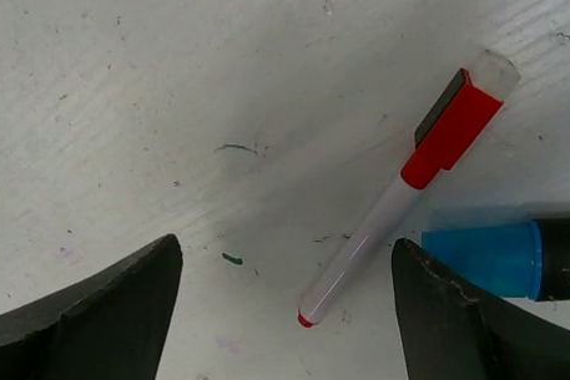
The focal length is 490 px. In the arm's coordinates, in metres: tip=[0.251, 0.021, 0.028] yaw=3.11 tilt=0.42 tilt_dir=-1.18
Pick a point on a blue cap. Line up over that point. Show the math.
Blue cap: at (498, 258)
Where the gripper would land: (297, 218)
Offset right in the image ~ 0.063 m
Offset up in the image ~ 0.002 m
Image right, in the arm's axes = (cos(yaw), sin(yaw)) = (cos(3.11), sin(3.11)) = (-1.000, 0.032)
Image up, in the arm's axes = (-sin(yaw), cos(yaw)) = (-0.032, -1.000)
Move = offset right * image right + offset up * image up = 0.063 * (-1.000, 0.032) + 0.002 * (-0.032, -1.000) = (-0.063, 0.000) m
Target = tip + move = (0.251, 0.021) + (-0.063, 0.000) = (0.188, 0.021) m
Length of the move = sqrt((-0.063)**2 + 0.000**2) = 0.063 m
Lined up before moving (within 0.02 m)? 0.063 >= 0.02, so no
